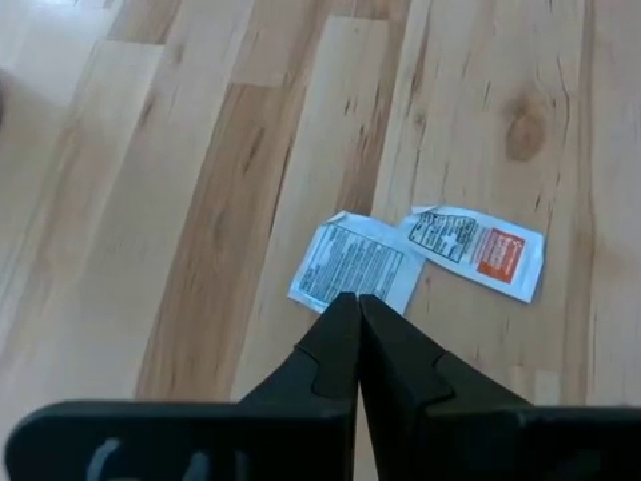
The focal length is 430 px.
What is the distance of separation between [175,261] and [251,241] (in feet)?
0.124

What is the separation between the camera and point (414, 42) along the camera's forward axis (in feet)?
0.745

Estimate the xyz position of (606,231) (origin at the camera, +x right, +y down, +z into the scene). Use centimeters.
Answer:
(12.5, -0.4, 18.7)

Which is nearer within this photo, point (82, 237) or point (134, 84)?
point (82, 237)

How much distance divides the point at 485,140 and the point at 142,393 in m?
0.196

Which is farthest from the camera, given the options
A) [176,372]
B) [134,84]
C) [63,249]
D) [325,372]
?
[134,84]

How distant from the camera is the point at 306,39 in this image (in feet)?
0.773

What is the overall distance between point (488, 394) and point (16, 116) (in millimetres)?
283

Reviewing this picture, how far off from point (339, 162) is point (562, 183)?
103mm

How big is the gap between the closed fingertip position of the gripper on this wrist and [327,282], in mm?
85

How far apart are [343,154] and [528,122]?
0.090 metres

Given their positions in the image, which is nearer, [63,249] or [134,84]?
[63,249]

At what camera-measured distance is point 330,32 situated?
23.5 cm

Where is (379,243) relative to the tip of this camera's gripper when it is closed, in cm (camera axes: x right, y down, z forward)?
(1.6, -1.9, 8.8)

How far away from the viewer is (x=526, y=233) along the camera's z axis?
190 millimetres

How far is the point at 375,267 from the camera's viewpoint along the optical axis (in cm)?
19.4

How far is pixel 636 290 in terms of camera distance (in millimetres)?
178

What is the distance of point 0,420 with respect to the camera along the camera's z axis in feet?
0.636

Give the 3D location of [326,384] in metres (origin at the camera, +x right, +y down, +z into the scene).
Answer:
(0.001, 0.021, 0.063)

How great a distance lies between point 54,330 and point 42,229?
2.12 inches

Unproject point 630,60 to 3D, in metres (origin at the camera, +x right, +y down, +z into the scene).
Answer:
(0.152, -0.088, 0.209)

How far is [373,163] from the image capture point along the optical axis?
209 millimetres

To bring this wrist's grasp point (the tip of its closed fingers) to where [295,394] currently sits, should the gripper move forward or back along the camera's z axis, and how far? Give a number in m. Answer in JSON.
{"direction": "back", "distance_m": 0.050}

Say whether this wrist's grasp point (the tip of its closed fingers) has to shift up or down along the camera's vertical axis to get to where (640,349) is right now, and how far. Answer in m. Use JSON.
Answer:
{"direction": "down", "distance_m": 0.024}

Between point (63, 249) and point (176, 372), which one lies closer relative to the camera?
point (176, 372)

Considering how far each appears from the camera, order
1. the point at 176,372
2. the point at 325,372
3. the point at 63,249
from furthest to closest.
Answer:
the point at 63,249 → the point at 176,372 → the point at 325,372

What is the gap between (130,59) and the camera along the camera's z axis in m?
0.246
